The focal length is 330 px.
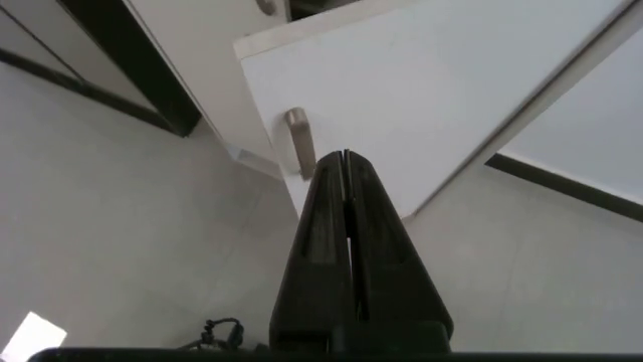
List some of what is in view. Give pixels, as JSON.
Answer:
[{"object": "open door", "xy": [441, 91]}]

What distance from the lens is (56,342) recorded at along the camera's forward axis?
0.868m
